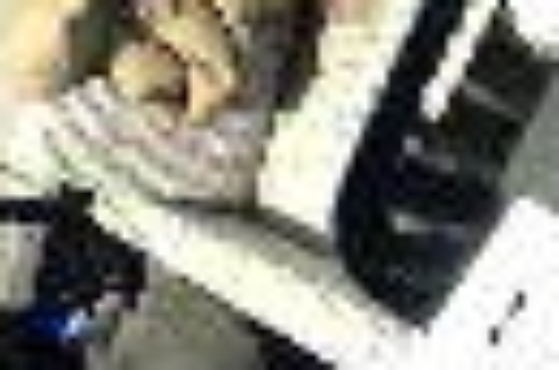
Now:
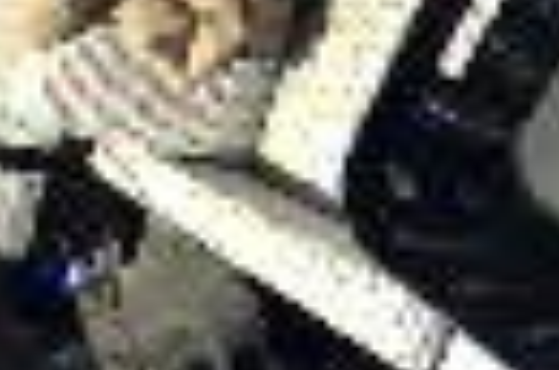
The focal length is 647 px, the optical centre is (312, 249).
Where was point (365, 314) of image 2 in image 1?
[364, 351]
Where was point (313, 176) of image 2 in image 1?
[309, 218]
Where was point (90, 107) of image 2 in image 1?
[88, 158]
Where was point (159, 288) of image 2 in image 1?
[162, 335]
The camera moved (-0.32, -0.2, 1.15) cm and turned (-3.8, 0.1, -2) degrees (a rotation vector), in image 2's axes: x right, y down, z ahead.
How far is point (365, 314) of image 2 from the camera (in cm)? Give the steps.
Match in image 1: (364, 351)
Lens distortion: small
With the camera's turn undone = (364, 351) rotated by (3.8, -0.1, 2) degrees = (360, 309)
Disparity in x = 360 - 365 = -5 px, too small to triangulate
Estimated depth ~ 71.3 cm
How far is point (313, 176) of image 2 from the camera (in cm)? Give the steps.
Match in image 1: (309, 218)
Lens distortion: small
With the camera's turn undone = (309, 218) rotated by (3.8, -0.1, 2) degrees = (310, 175)
Disparity in x = 310 - 313 = -3 px, too small to triangulate
Estimated depth ~ 99.3 cm
